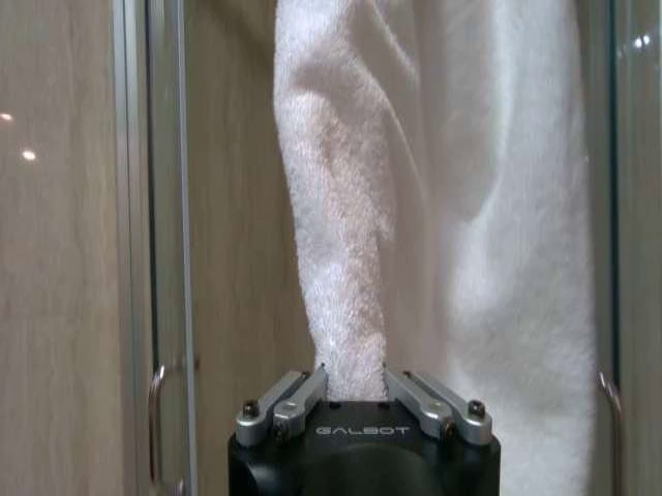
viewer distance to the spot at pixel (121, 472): 819 millimetres
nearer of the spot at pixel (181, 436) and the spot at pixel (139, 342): The spot at pixel (181, 436)
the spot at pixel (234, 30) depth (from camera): 1001 millimetres
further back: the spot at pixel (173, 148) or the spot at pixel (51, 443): The spot at pixel (51, 443)
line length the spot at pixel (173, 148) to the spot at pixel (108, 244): 452 millimetres
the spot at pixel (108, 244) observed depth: 815 millimetres
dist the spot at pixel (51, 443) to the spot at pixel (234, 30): 919 millimetres
